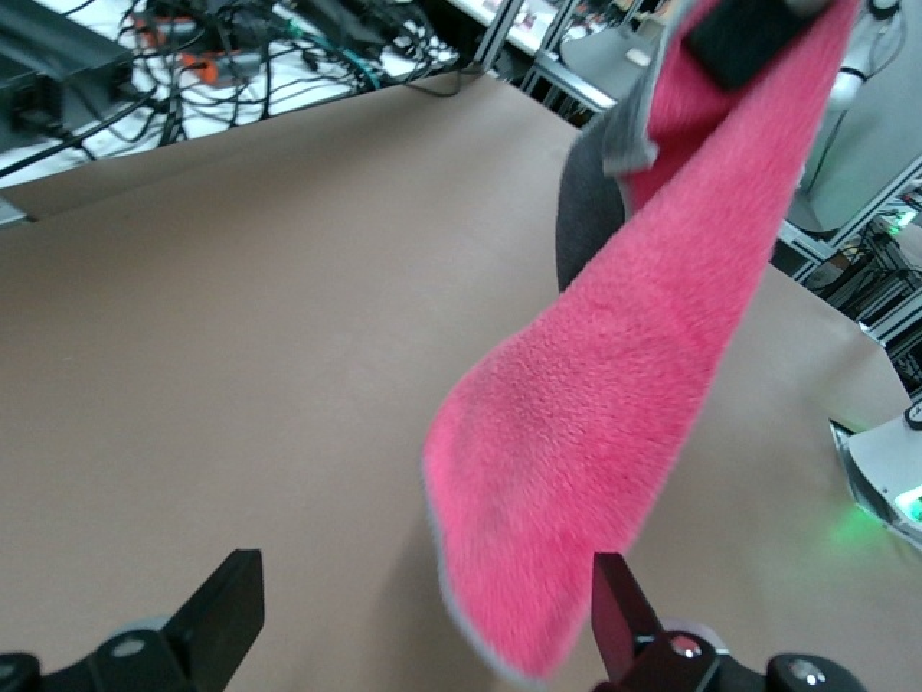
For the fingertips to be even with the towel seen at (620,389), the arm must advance 7 centimeters.
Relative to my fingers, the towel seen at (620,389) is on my right.
